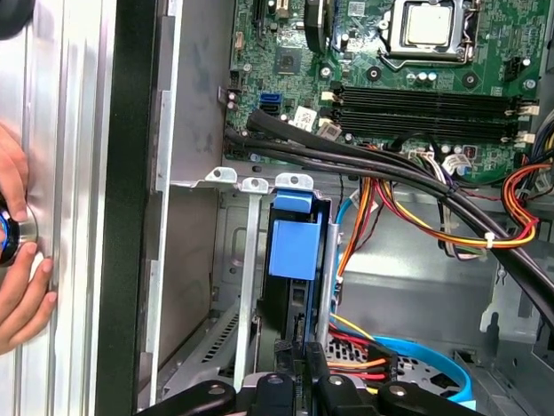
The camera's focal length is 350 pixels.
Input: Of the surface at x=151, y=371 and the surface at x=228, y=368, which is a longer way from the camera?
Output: surface at x=228, y=368
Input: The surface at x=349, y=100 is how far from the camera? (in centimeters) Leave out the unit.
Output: 28.3
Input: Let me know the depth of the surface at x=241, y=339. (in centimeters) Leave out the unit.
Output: 17.1
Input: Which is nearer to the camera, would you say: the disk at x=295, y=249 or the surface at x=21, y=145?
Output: disk at x=295, y=249
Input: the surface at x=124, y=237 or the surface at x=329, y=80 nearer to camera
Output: surface at x=124, y=237
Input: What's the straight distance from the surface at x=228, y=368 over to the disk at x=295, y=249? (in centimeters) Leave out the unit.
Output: 10.3
